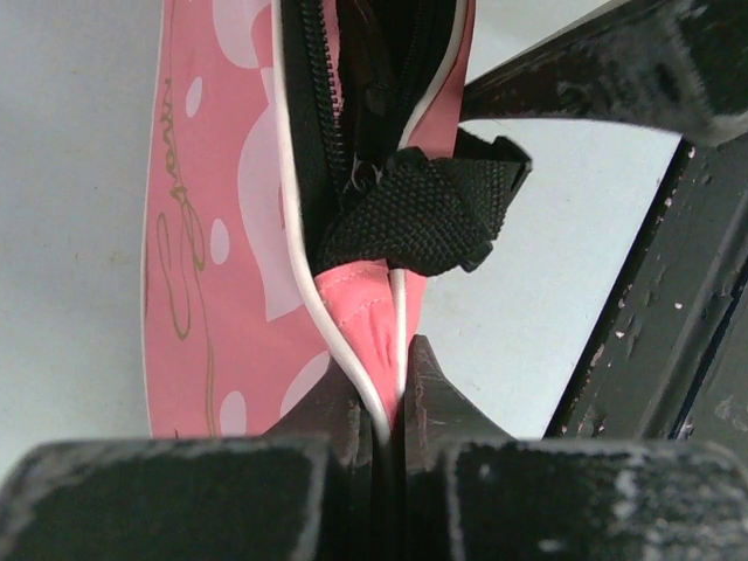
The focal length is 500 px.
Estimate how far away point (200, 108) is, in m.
0.19
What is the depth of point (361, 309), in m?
0.09
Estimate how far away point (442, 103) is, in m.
0.11
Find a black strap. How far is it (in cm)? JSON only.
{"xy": [424, 219], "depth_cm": 9.3}
